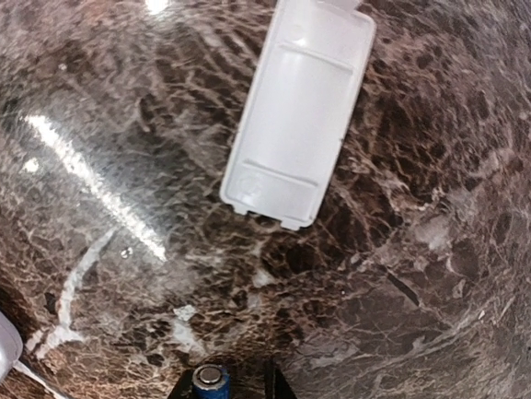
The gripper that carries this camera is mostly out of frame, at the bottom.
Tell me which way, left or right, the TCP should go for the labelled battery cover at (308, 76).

I'm going with right.

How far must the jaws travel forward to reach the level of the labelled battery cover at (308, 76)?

Estimated 0.013 meters.

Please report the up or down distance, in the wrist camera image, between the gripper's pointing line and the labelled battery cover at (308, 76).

I'd say 0.089 meters up.

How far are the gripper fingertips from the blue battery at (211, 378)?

roughly 0.014 meters

